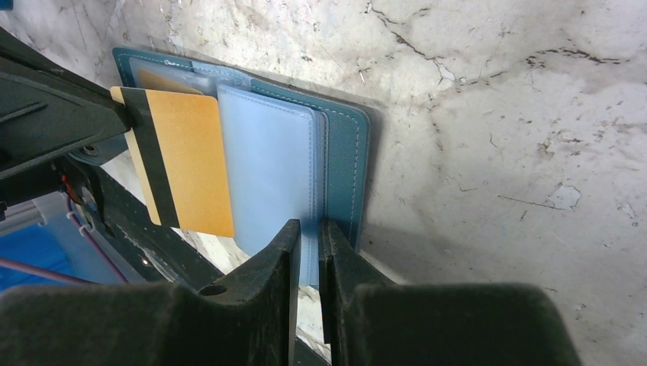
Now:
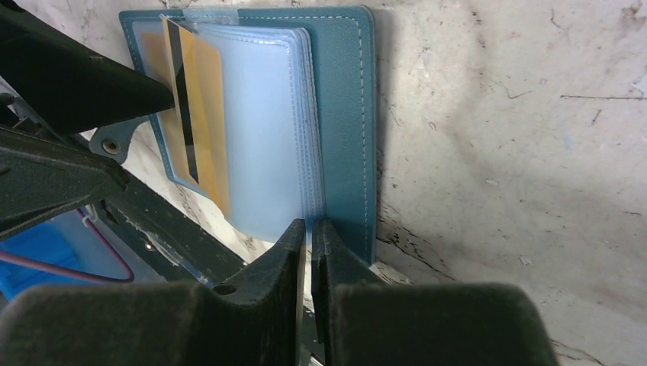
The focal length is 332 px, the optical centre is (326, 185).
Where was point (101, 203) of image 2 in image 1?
[100, 217]
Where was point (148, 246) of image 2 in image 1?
[144, 262]
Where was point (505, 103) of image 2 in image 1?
[458, 193]
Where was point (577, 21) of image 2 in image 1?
[508, 145]
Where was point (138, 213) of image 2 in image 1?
[136, 230]
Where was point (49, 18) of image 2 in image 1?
[64, 50]
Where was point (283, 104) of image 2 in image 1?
[278, 169]
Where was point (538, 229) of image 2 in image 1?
hidden
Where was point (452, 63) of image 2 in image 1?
[417, 157]
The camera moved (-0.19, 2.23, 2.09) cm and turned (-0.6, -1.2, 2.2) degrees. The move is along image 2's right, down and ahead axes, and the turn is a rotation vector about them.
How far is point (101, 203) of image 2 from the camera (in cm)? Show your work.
In image 1: (100, 217)
Lens distortion: small
Without the rotation = (100, 217) rotated by (0.6, 1.2, -2.2) degrees = (112, 221)
Shift in y = 221 − 203 = 18 px
Pixels from centre = 221 − 185 = 36 px
Depth = (focal length × move down − pixels from centre × move ahead) / shift = (332 × 2.23 − 36 × 2.09) / 18 = (740.36 − 75.24) / 18 = 665.12 / 18 = 37.0 cm
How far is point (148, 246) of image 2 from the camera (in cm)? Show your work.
In image 1: (144, 262)
Lens distortion: small
Without the rotation = (144, 262) rotated by (0.6, 1.2, -2.2) degrees = (156, 264)
Shift in y = 264 − 246 = 18 px
Pixels from centre = 264 − 185 = 79 px
Depth = (focal length × move down − pixels from centre × move ahead) / shift = (332 × 2.23 − 79 × 2.09) / 18 = (740.36 − 165.11) / 18 = 575.25 / 18 = 32.0 cm
